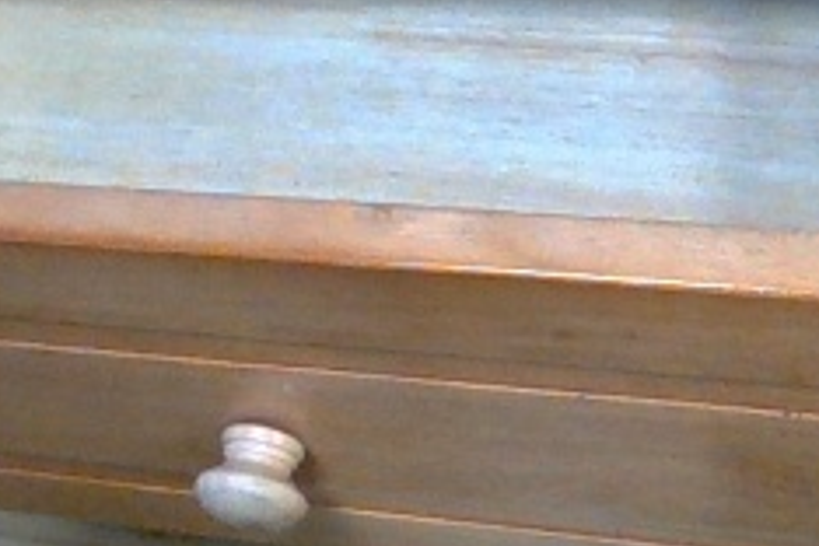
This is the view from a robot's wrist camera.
I'd like the distance from the camera to the round knob. -> 298 millimeters
What distance separates the drawer from the camera? -> 245 millimeters
Calculate the distance from the round knob seen at (250, 474) to the drawer seen at (348, 246). -> 73 millimeters
For a 40 millimeters opening, is the round knob narrow enough? (Y/N) -> Y
